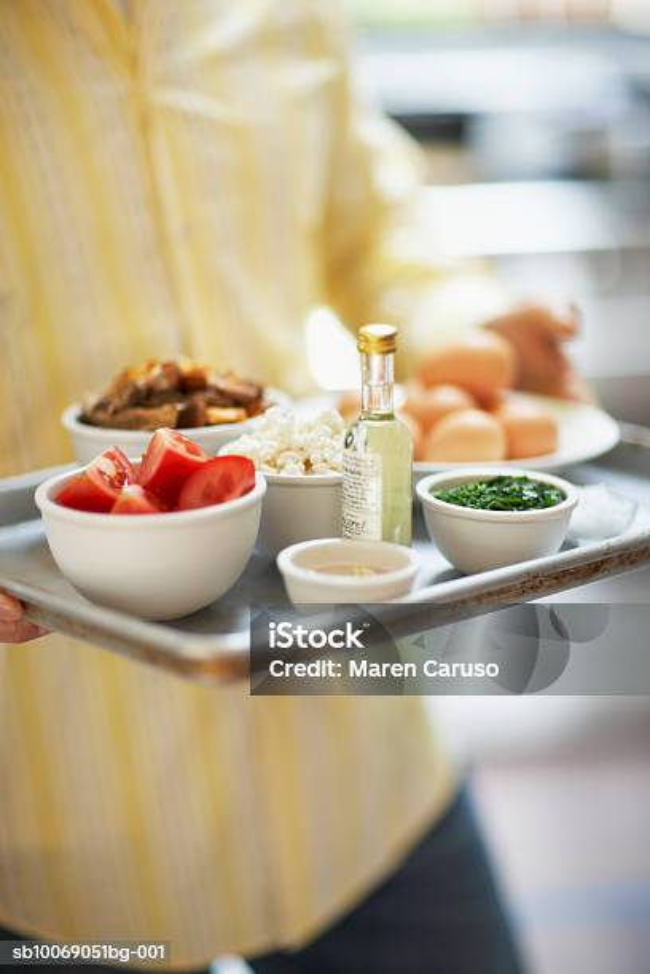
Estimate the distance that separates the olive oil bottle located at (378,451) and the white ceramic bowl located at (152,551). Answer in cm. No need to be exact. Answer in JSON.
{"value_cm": 13}
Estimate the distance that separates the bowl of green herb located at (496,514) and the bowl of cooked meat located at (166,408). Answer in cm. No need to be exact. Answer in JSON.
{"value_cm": 22}
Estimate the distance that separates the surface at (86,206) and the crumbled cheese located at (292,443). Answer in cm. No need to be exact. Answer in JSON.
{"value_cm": 41}
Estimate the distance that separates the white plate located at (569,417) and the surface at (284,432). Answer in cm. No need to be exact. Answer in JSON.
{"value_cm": 32}
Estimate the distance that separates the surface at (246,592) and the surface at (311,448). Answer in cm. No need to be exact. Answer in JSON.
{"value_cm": 9}
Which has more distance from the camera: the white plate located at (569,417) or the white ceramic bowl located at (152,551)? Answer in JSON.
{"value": "white plate"}
